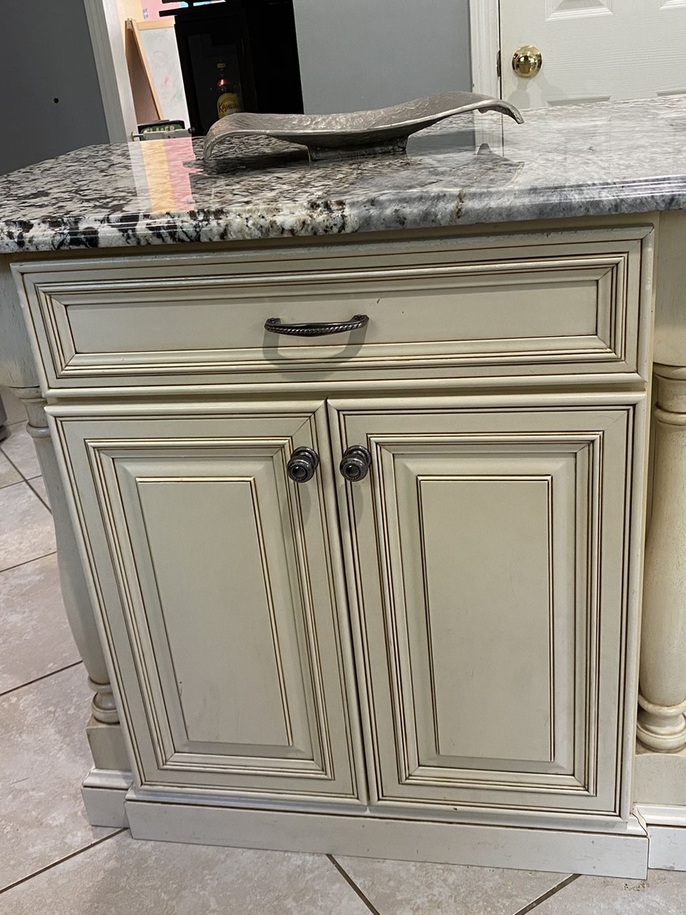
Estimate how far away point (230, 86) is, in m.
2.602
